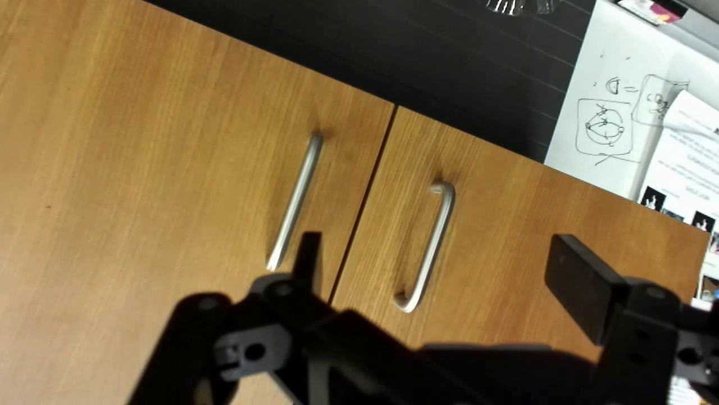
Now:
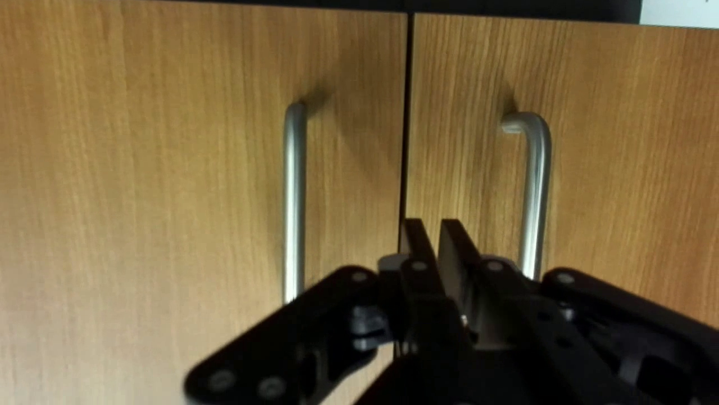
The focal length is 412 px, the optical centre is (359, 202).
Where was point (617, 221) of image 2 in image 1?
[483, 267]
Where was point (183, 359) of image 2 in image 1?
[180, 277]
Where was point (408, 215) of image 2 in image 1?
[360, 224]
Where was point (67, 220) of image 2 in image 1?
[139, 156]
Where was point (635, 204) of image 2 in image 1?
[496, 259]
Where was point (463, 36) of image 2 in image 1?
[422, 128]
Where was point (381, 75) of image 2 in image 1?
[369, 134]
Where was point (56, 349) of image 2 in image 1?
[92, 242]
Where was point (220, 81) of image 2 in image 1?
[272, 104]
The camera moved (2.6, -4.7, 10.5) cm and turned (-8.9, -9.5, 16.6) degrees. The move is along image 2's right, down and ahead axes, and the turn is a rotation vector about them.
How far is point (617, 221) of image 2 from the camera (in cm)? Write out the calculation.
Same point in image 1: (483, 267)
Lens distortion: small
Corrected for the turn = (483, 267) rotated by (8.9, 9.5, -16.6) degrees = (566, 155)
Parallax in y = 155 − 221 = -66 px
Pixels from centre = 155 − 202 = -47 px
Depth = (focal length × move down − pixels from centre × move ahead) / parallax = (412 × (-4.7) − (-47) × 10.5) / (-66) = (-1936.4 − (-493.5)) / (-66) = -1442.9 / (-66) = 21.9 cm
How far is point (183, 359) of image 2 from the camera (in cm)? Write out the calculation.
Same point in image 1: (180, 277)
Lens distortion: small
Corrected for the turn = (180, 277) rotated by (8.9, 9.5, -16.6) degrees = (276, 246)
Parallax in y = 246 − 359 = -113 px
Pixels from centre = 246 − 202 = 44 px
Depth = (focal length × move down − pixels from centre × move ahead) / parallax = (412 × (-4.7) − 44 × 10.5) / (-113) = (-1936.4 − 462) / (-113) = -2398.4 / (-113) = 21.2 cm
